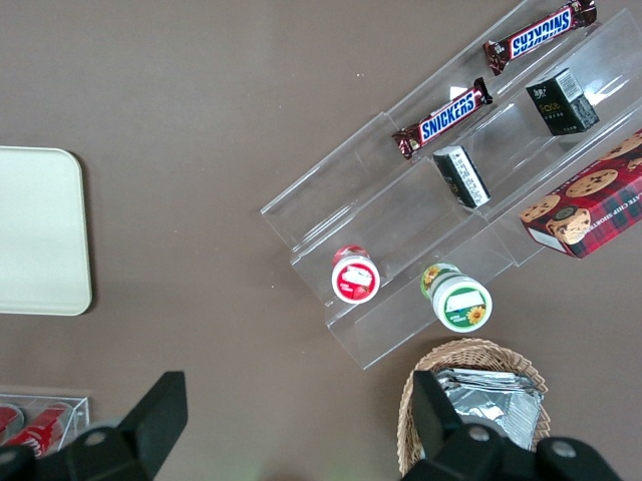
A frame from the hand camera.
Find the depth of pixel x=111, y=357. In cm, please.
Roughly 64.6 cm.
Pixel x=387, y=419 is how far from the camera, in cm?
66.6 cm from the camera.
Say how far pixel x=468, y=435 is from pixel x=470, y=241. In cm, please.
Around 44.9 cm.
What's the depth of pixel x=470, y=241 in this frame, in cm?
51.9 cm, roughly.
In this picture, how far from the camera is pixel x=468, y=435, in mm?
The camera is 99 mm from pixel x=468, y=435.
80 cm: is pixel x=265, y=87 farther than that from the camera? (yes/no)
No.
